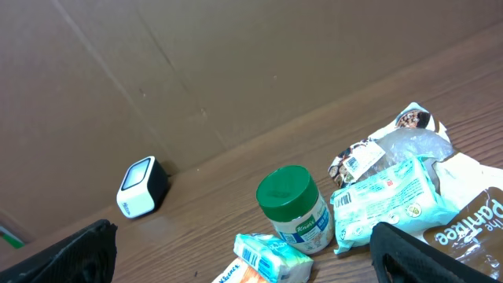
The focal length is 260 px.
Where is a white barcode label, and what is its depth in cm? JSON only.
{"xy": [367, 153], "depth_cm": 32.6}
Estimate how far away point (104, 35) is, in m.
0.553
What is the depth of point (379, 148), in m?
0.318
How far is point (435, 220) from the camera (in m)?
0.210
